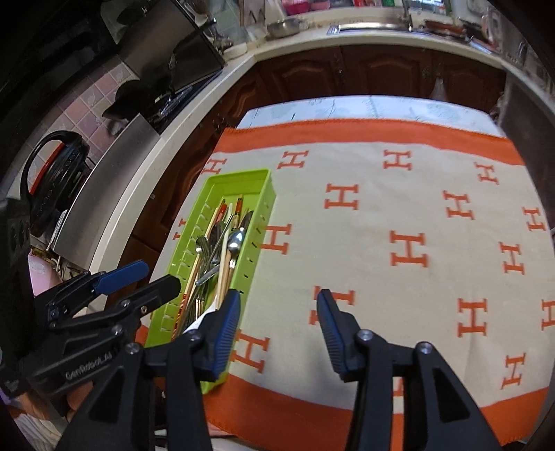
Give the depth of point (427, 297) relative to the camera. 7.2 in
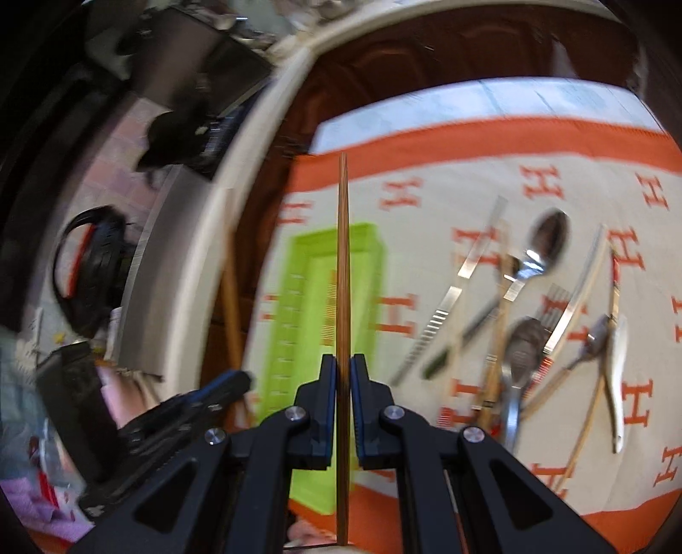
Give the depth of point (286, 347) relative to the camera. 11.8 in
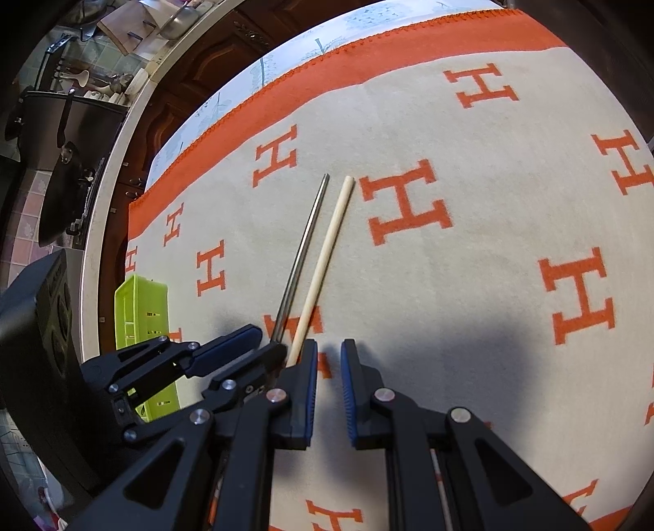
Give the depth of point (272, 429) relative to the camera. 2.6 in
